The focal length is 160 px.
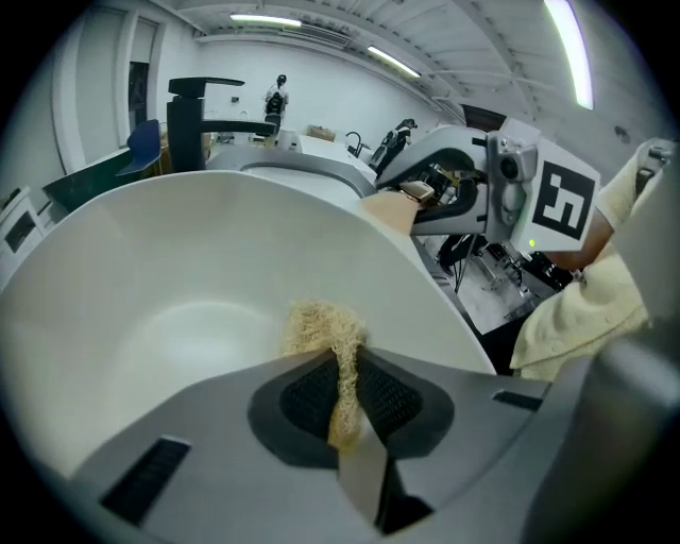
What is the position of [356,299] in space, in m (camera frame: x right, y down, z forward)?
(0.009, 0.021, 0.113)

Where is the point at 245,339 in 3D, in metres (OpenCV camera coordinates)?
(-0.080, 0.058, 0.113)

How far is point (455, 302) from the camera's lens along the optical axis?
0.791 ft

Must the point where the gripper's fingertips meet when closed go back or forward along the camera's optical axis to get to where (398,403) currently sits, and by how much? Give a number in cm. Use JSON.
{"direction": "back", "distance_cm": 5.3}

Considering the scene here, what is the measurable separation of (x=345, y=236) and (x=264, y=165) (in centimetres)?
42.8

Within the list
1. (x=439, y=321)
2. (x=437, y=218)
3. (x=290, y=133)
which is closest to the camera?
(x=439, y=321)

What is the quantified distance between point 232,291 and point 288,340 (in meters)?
0.066

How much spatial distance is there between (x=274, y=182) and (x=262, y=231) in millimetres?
39

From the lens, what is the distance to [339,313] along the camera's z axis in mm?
117

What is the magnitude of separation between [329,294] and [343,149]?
2.467m

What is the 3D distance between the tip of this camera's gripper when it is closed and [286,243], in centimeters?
9.1

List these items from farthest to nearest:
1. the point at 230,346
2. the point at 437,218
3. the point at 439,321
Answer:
the point at 437,218 > the point at 230,346 > the point at 439,321

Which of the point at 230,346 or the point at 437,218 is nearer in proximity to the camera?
the point at 230,346

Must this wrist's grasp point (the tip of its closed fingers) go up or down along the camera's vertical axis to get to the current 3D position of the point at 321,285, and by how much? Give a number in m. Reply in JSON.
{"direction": "up", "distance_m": 0.041}

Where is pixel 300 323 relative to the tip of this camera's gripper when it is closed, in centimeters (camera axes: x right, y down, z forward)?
(-4.2, -1.1, 0.8)

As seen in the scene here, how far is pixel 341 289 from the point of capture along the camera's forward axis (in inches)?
4.61

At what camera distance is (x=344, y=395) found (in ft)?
0.315

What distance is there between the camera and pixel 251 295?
12.7 cm

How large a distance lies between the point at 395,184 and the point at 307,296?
12.9 cm

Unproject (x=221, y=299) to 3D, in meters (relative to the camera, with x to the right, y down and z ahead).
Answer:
(-0.109, 0.027, 0.121)

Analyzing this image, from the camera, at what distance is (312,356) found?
89mm

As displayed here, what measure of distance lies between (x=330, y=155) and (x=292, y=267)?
5.871ft

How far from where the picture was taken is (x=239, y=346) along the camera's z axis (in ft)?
0.355

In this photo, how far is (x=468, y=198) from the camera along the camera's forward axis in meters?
0.125

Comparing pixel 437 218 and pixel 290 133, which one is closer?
pixel 437 218

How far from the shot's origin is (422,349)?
0.086m

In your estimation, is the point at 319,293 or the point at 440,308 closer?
the point at 440,308
